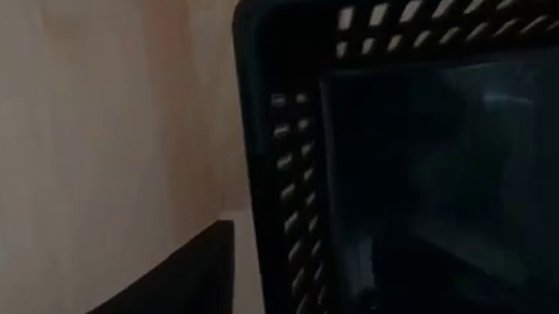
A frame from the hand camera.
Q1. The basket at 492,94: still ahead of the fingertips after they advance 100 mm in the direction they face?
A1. No

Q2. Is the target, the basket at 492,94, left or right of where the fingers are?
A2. With respect to the fingers, the basket at 492,94 is located on the right.

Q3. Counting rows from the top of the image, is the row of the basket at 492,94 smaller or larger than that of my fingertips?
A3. The row number is smaller for the basket at 492,94.

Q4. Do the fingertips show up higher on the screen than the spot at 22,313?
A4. Yes.

